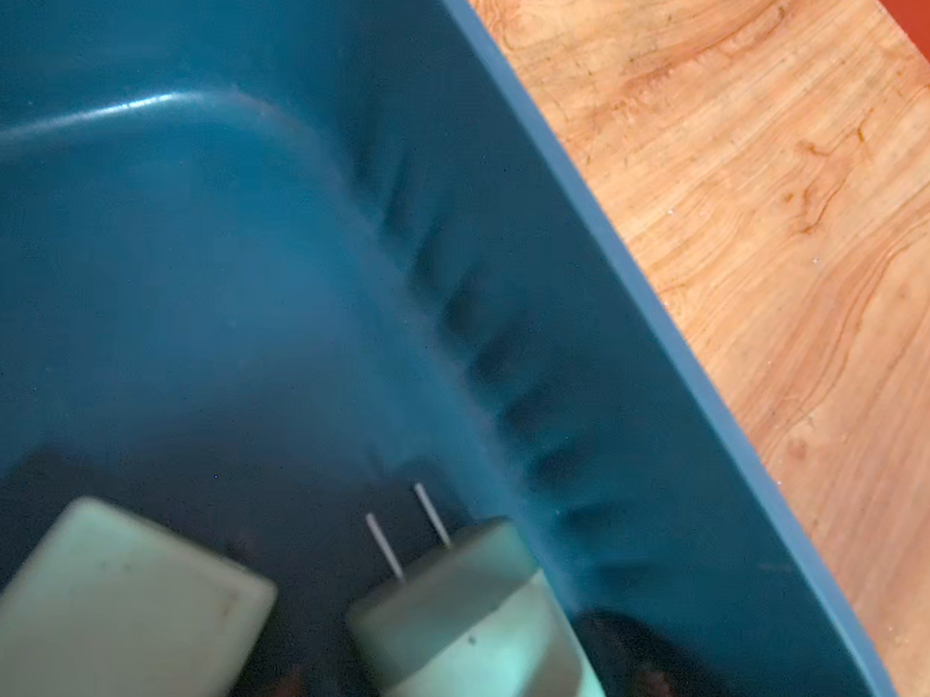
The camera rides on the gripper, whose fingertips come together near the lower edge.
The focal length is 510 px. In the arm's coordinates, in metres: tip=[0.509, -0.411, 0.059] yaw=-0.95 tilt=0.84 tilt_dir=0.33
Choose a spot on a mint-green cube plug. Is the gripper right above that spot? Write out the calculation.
Mint-green cube plug: pixel (484, 661)
Where the gripper would land: (457, 691)
Gap right in the picture ≈ 0.006 m
Gap up in the picture ≈ 0.005 m
Picture right, in the arm's axes = (cos(yaw), sin(yaw)) = (cos(-0.95), sin(-0.95)) = (0.582, -0.813)
Picture up, in the arm's axes = (-sin(yaw), cos(yaw)) = (0.813, 0.582)
Move = gap right · picture right + gap up · picture up = 0.006 · (0.582, -0.813) + 0.005 · (0.813, 0.582) = (0.008, -0.002) m
Goal = tip + move = (0.509, -0.411) + (0.008, -0.002) = (0.517, -0.413) m
Distance to move = √(0.008² + (-0.002)²) = 0.008 m
Lined up (within 0.02 m)? 0.008 < 0.02, so yes
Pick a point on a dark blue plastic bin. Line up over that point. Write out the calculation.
Dark blue plastic bin: pixel (437, 246)
Where the gripper would land: (457, 691)
Gap right in the picture ≈ -0.003 m
Gap up in the picture ≈ 0.101 m
Picture right, in the arm's axes = (cos(yaw), sin(yaw)) = (cos(-0.95), sin(-0.95)) = (0.582, -0.813)
Picture up, in the arm's axes = (-sin(yaw), cos(yaw)) = (0.813, 0.582)
Move = gap right · picture right + gap up · picture up = -0.003 · (0.582, -0.813) + 0.101 · (0.813, 0.582) = (0.080, 0.061) m
Goal = tip + move = (0.509, -0.411) + (0.080, 0.061) = (0.589, -0.350) m
Distance to move = √(0.080² + 0.061²) = 0.101 m
Lined up before the move (within 0.02 m)? 0.101 ≥ 0.02, so no
